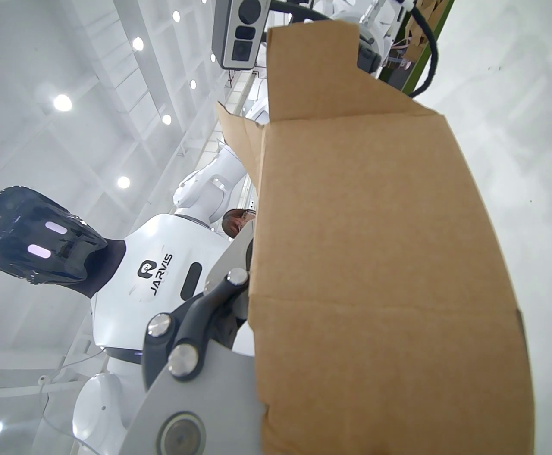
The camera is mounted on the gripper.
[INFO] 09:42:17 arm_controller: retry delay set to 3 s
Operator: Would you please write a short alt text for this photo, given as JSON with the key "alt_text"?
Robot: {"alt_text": "Tilted wrist-camera view of brown cardboard in front of a white humanoid robot with a dark, glossy head in a bright indoor space."}
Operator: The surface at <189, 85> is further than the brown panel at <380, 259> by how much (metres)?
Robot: 5.271 m
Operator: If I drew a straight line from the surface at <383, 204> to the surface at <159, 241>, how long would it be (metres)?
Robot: 0.404 m
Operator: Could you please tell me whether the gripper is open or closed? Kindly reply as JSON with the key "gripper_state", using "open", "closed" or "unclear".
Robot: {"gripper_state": "unclear"}
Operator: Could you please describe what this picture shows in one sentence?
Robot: A tilted view shows a large piece of brown cardboard with flaps beside grey gripper parts, with a white robot with a dark head labelled JARVIS under bright ceiling lights.
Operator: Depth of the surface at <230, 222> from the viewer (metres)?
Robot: 1.101 m
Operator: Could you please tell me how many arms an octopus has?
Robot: An octopus has eight arms.
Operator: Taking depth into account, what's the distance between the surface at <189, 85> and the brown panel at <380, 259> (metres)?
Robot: 6.696 m
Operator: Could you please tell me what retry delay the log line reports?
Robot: The log line reports a retry delay of 3 s.
